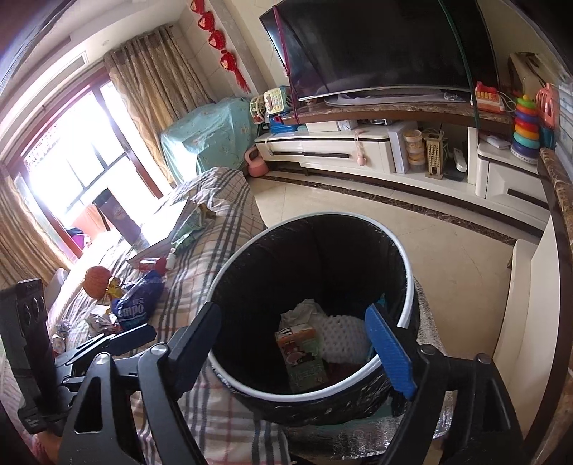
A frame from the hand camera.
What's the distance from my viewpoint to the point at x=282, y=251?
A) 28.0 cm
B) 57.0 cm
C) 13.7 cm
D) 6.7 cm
A

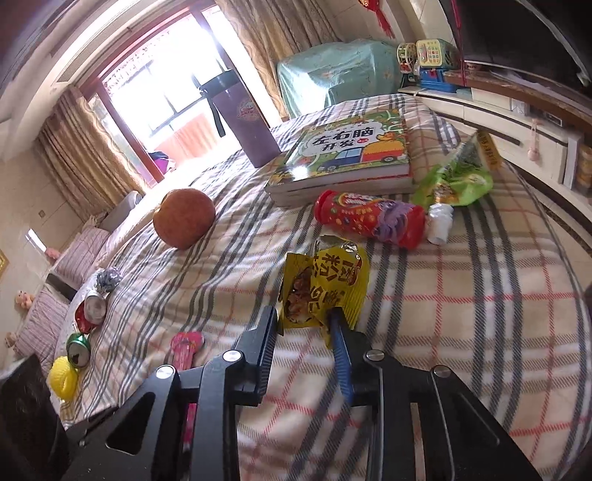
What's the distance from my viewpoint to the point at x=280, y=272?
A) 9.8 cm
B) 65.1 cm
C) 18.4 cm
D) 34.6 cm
C

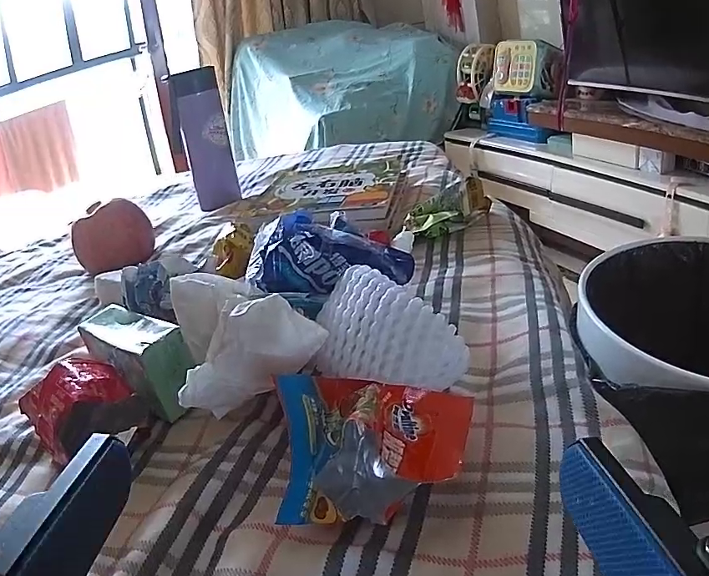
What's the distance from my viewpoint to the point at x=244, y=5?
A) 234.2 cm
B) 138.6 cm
A

